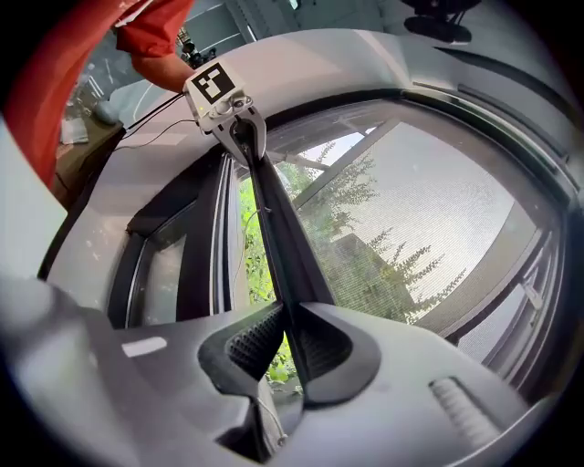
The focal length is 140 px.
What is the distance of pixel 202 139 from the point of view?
13.42 inches

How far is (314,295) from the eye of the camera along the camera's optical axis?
0.106 meters

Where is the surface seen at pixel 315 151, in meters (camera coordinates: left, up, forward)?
(-0.096, 0.327, 0.499)

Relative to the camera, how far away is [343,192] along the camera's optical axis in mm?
508

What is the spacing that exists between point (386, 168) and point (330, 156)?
22.9 centimetres

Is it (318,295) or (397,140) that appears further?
(397,140)

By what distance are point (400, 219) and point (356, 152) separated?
1.083 ft

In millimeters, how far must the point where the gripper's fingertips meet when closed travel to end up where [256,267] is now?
496

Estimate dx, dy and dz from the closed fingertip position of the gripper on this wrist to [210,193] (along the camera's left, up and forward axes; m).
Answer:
(0.161, 0.137, 0.153)

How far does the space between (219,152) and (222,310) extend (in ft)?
1.518

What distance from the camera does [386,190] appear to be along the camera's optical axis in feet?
1.317

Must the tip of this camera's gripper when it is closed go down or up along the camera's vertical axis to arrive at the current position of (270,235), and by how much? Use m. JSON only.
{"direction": "up", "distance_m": 0.051}

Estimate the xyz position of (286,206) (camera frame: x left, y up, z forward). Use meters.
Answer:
(0.005, 0.029, 0.142)

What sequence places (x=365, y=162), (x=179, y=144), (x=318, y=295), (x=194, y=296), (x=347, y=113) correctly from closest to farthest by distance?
1. (x=318, y=295)
2. (x=194, y=296)
3. (x=179, y=144)
4. (x=347, y=113)
5. (x=365, y=162)

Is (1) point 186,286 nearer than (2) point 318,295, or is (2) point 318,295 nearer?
(2) point 318,295

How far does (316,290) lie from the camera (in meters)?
0.107

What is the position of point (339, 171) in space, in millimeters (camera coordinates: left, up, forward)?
(-207, 265, 542)

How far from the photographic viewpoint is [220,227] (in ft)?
0.667

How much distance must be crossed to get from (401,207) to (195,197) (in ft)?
2.423

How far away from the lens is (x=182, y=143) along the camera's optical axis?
1.056 feet

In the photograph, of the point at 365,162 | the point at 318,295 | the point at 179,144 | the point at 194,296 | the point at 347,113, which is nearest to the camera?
the point at 318,295

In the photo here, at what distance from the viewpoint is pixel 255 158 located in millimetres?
234

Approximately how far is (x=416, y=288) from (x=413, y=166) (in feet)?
1.279

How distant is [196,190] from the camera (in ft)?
1.522

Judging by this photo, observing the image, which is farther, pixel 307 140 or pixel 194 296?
pixel 307 140

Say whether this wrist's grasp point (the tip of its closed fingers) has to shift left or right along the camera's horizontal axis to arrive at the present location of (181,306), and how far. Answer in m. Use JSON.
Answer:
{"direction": "left", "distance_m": 0.145}

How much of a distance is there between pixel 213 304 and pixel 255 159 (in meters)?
0.239
